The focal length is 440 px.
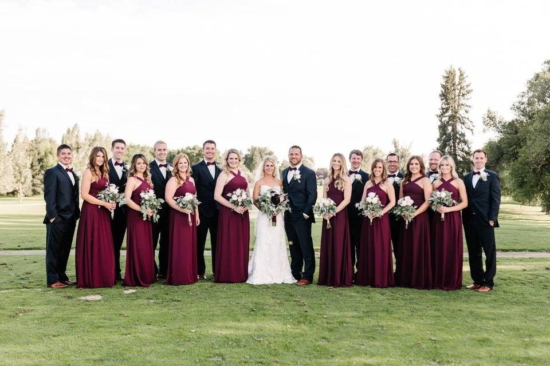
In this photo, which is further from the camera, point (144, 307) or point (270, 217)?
point (270, 217)

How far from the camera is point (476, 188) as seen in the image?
846 cm

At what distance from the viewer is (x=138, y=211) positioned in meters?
8.73

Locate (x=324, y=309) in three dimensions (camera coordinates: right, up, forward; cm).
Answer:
(77, -197, 686)

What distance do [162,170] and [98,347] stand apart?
493cm

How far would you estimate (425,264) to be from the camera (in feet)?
27.9

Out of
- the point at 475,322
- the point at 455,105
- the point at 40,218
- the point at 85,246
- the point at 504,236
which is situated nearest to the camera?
the point at 475,322

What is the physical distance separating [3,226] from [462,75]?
54.7 m

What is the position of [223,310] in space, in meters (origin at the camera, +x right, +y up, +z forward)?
(-0.81, -1.98, 6.86)

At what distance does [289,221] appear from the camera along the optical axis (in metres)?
9.23

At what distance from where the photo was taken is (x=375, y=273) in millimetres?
8523

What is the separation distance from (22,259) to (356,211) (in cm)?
914

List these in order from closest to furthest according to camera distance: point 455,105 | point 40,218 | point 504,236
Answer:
point 504,236
point 40,218
point 455,105

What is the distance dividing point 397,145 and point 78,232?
73522mm

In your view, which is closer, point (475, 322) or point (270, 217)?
point (475, 322)

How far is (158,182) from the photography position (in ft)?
31.2

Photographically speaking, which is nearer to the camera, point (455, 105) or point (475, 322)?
point (475, 322)

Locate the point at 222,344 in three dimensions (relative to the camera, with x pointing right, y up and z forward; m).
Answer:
(-0.63, -1.95, 5.31)

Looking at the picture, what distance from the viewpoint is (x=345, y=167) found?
8773 millimetres

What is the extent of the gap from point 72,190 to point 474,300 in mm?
7740

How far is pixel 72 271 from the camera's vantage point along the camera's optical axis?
410 inches

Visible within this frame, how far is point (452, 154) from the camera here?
54906mm

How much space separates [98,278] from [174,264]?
4.72 ft
